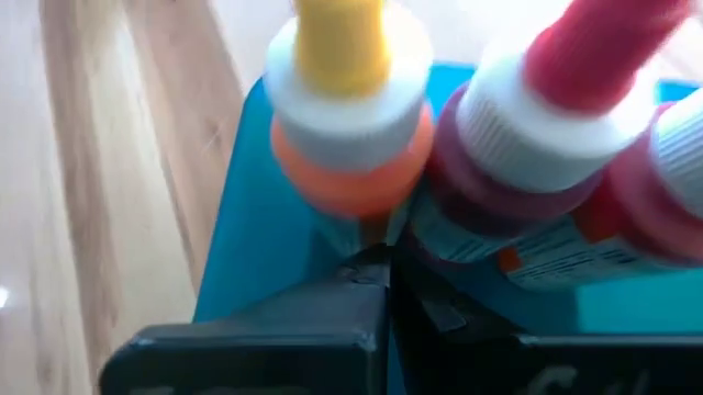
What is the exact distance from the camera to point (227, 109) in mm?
169

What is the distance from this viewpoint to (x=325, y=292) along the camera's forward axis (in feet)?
0.221

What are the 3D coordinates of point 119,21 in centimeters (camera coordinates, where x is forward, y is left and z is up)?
(18.7, 12.7, 9.3)

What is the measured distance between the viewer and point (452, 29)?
180 mm

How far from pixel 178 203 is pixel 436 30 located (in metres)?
0.149

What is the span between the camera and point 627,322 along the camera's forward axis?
0.403 feet

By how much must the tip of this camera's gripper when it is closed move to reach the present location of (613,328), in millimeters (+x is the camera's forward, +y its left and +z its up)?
(14, -78, -27)

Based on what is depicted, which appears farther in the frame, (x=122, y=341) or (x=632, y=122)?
(x=122, y=341)

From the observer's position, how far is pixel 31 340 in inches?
5.42

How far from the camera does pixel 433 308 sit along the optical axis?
6.6 cm

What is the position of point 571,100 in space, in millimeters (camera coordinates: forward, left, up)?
(54, -33, 15)

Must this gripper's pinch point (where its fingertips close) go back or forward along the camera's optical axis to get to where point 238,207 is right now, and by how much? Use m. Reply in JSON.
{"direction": "forward", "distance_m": 0.037}

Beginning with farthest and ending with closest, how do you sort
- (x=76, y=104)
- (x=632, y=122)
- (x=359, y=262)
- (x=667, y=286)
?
(x=76, y=104), (x=667, y=286), (x=359, y=262), (x=632, y=122)

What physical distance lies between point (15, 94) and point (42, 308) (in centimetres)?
10.9

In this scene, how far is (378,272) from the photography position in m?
0.084

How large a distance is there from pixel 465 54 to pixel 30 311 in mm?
220

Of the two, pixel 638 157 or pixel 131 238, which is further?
pixel 131 238

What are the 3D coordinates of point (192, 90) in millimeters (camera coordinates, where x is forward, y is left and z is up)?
(173, 81, 52)

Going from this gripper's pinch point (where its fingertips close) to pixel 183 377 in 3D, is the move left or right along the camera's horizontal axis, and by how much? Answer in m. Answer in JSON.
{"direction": "left", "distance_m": 0.028}

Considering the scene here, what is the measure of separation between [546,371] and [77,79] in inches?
8.88

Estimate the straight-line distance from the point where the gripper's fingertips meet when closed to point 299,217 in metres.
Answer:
0.049

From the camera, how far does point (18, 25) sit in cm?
18.7

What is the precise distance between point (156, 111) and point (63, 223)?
0.063 metres

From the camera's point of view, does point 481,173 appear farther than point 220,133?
No

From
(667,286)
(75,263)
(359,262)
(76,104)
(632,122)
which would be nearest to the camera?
(632,122)

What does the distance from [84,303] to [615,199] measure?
7.16 inches

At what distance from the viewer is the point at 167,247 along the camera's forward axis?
14.8 cm
